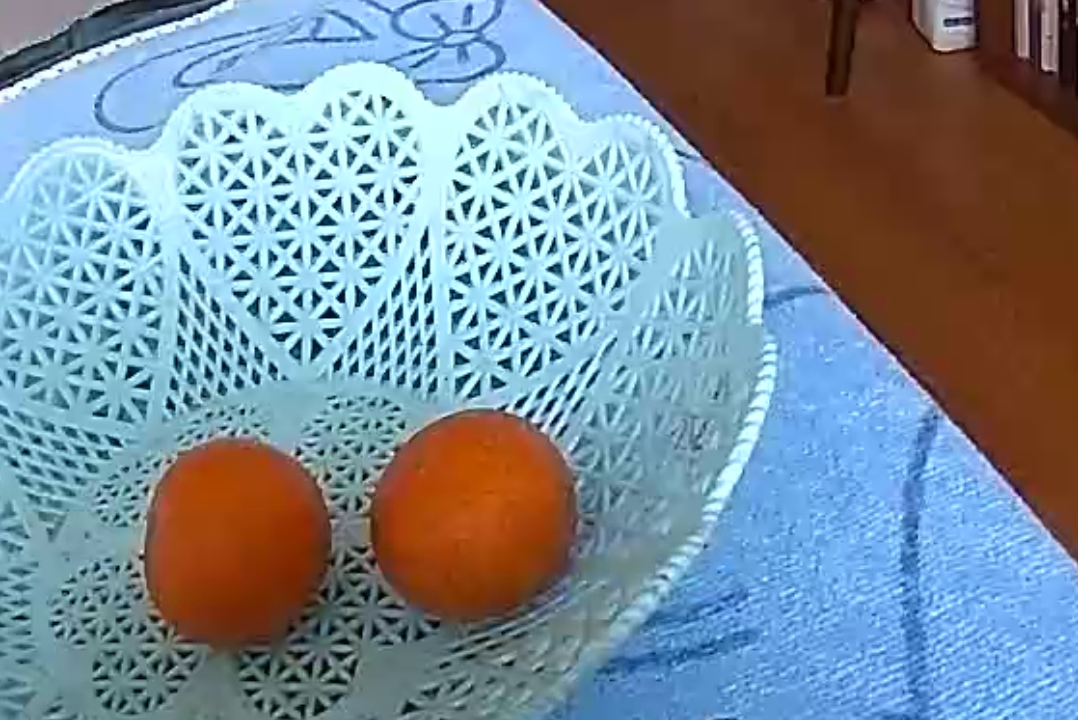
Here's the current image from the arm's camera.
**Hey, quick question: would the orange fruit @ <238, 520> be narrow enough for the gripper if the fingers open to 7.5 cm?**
yes

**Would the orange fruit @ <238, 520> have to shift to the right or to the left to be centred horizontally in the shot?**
right

